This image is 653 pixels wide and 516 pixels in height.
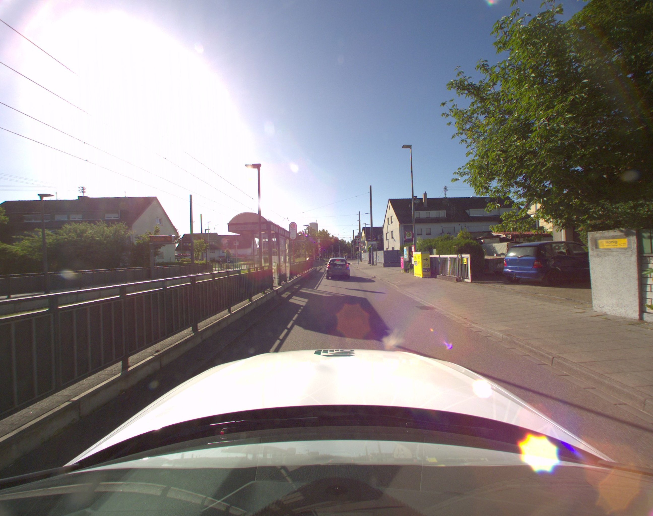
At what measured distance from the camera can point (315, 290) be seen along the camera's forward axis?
37.6 ft

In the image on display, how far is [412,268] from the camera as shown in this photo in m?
17.7

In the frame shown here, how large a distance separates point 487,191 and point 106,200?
5043 cm

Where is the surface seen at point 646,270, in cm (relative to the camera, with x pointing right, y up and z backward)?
(553, -24, -429)

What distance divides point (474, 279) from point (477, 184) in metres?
6.48

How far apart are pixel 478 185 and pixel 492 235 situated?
13773mm

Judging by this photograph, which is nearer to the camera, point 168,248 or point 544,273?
point 544,273

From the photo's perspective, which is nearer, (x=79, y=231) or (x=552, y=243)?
(x=552, y=243)

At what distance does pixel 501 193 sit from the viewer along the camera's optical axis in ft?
24.1

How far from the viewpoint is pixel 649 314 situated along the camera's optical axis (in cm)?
436

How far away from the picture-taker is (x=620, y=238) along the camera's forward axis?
472 centimetres

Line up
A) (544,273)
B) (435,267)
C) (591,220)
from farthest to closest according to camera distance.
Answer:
(435,267), (544,273), (591,220)

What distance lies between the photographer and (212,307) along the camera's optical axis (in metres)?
4.97

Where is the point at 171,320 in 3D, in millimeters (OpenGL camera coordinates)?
(-2438, -969, -3745)

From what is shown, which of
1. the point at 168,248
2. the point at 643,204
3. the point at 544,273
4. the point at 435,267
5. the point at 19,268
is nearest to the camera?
the point at 643,204

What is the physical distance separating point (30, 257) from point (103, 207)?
59.1 ft

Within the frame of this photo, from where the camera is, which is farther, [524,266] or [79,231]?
[79,231]

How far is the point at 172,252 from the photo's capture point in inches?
1721

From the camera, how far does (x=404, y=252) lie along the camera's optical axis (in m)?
18.5

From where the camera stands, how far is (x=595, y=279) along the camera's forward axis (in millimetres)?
5185

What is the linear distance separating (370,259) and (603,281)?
3580cm

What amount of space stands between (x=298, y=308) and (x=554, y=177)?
23.0 feet

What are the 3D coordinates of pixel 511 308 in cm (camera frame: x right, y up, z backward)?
(452, -129, -611)
